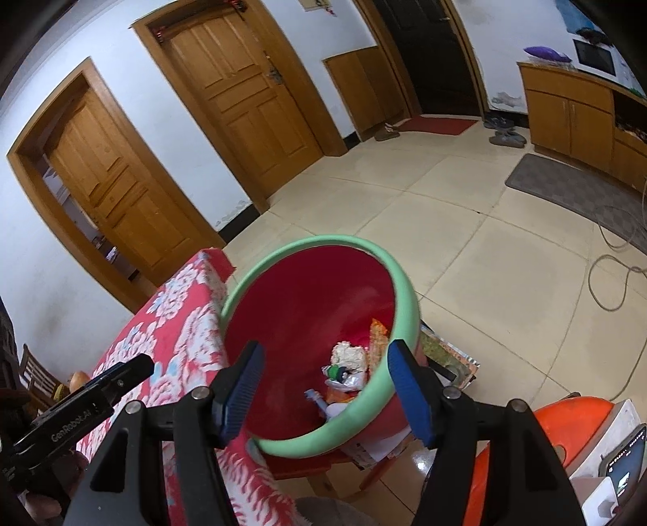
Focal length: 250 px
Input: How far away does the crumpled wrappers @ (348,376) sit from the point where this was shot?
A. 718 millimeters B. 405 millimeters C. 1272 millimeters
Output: B
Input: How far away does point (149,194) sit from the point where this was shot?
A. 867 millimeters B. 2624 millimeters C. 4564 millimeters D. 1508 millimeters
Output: D
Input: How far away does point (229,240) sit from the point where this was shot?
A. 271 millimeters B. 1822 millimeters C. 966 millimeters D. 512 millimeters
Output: B
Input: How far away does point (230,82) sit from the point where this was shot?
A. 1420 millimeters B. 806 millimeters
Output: A
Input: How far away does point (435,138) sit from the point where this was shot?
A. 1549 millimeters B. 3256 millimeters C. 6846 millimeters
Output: A
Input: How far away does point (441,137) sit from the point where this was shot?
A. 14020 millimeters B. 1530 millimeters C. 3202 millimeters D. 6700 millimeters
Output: B
